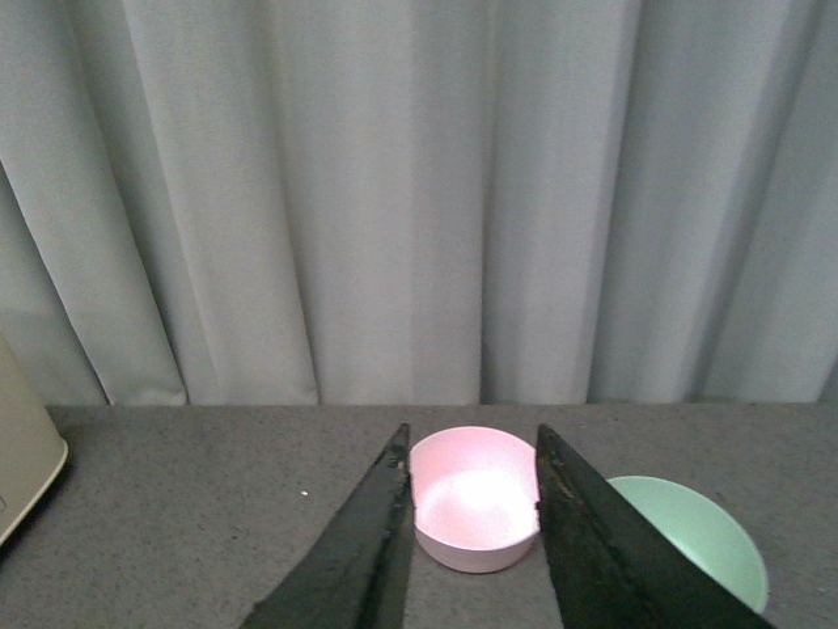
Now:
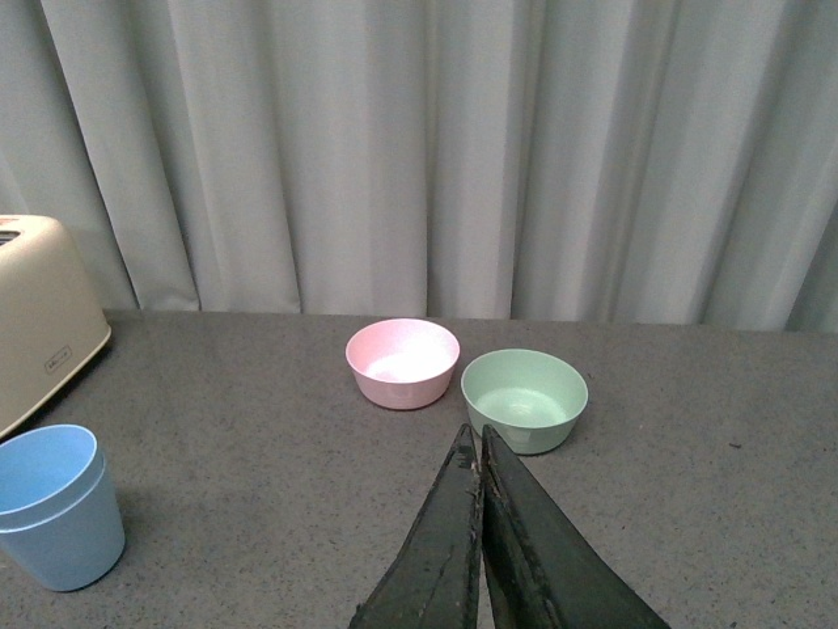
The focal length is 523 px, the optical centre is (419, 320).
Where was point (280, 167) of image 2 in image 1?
[290, 223]
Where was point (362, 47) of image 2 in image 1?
[406, 62]
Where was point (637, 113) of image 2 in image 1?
[768, 140]
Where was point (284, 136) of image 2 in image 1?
[295, 184]
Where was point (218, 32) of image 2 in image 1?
[199, 45]
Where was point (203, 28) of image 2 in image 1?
[178, 40]
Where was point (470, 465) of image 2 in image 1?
on the gripper
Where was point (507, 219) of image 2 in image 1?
[593, 283]
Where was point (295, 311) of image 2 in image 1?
[311, 402]
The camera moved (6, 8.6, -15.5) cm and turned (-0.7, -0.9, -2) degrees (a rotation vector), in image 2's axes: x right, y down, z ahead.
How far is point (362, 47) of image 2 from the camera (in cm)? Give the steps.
Match in image 1: (406, 62)
Lens distortion: small
With the camera's turn undone = (406, 62) rotated by (0.7, 0.9, 2) degrees = (423, 54)
Shift in x = 423 - 362 = 61 px
Pixels from centre = 423 - 419 = 4 px
Depth = (focal length · move right - pixels from centre · move ahead) / shift = (523 · 6 - 4 · (-15.5)) / 61 = (3138 - (-62)) / 61 = 3200 / 61 = 52.5 cm
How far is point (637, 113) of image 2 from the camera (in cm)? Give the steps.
Match in image 1: (768, 140)
Lens distortion: small
With the camera's turn undone = (768, 140) rotated by (0.7, 0.9, 2) degrees = (788, 143)
Shift in x = 788 - 637 = 151 px
Pixels from centre = 788 - 419 = 369 px
Depth = (focal length · move right - pixels from centre · move ahead) / shift = (523 · 6 - 369 · (-15.5)) / 151 = (3138 - (-5719.5)) / 151 = 8857.5 / 151 = 58.7 cm
